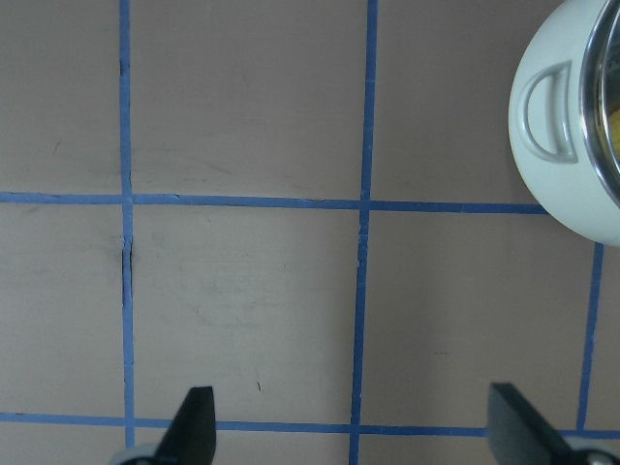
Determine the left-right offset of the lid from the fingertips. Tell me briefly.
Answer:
Around 18.5cm to the right.
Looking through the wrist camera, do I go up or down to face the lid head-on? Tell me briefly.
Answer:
Up, in the image.
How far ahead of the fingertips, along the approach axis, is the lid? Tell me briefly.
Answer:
Looks like 16.1cm.
